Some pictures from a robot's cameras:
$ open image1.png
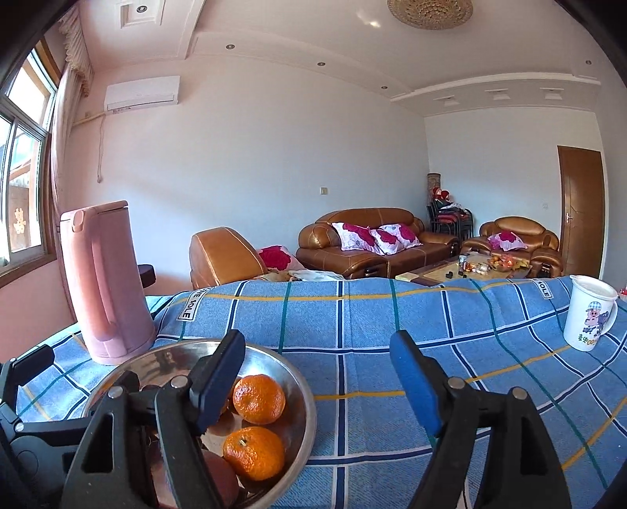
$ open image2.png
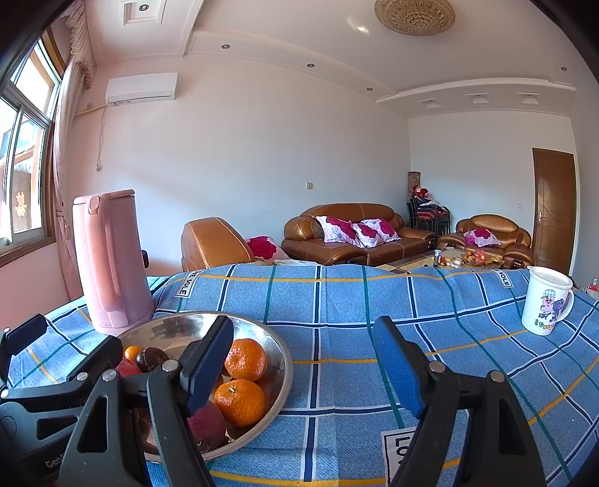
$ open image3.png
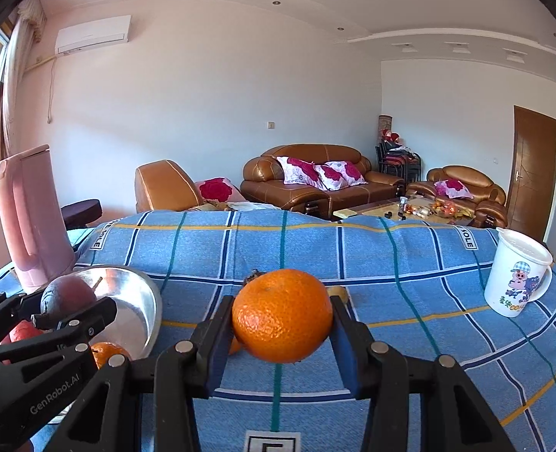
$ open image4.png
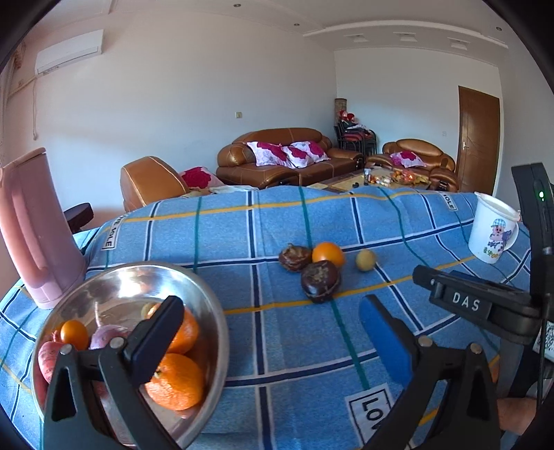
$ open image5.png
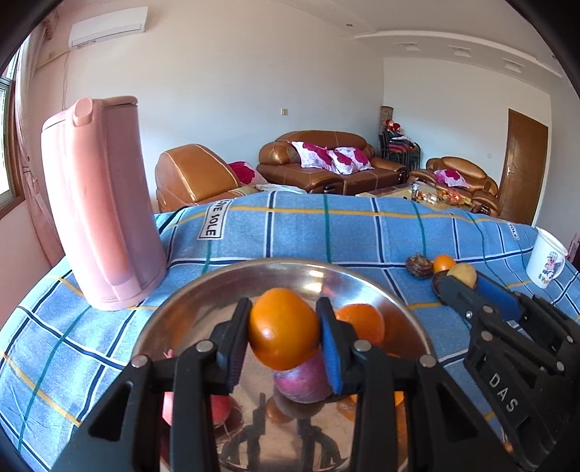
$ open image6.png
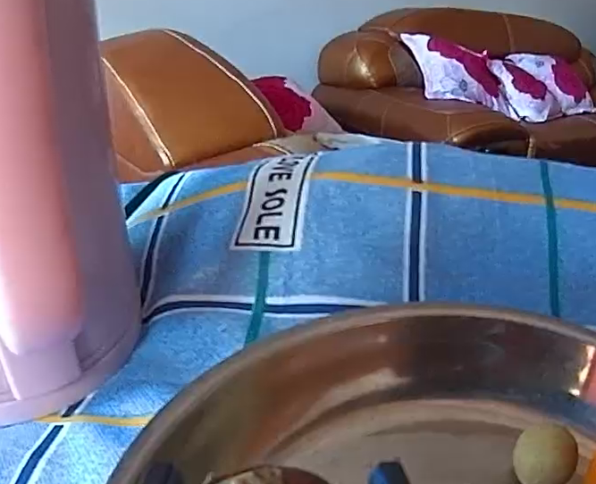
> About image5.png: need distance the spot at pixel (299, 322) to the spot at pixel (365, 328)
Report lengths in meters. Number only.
0.09
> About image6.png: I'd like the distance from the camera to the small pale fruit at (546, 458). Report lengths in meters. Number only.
0.17
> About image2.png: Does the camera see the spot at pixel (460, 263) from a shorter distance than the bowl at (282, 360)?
no
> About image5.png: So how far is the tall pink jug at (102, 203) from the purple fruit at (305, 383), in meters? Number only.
0.18
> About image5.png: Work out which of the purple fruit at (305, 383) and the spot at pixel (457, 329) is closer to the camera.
purple fruit at (305, 383)
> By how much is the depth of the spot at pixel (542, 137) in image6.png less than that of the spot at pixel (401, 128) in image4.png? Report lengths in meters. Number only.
0.85
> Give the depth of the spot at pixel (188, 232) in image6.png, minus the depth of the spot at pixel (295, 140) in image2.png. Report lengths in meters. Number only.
-2.36
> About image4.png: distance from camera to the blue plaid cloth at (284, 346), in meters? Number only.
0.17
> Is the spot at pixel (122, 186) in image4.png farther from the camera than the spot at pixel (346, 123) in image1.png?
no
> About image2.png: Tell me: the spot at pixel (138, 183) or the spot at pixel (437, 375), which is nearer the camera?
spot at pixel (437, 375)
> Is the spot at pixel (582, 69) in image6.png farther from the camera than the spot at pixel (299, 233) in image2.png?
yes
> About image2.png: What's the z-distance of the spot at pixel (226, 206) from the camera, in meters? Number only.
2.38
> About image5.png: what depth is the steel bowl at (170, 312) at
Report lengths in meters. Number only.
0.17
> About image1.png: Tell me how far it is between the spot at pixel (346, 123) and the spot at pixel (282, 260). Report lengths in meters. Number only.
2.25
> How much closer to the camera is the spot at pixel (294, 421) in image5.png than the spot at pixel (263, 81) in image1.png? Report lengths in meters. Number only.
2.01
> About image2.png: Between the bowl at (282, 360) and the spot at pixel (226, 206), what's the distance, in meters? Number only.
2.40
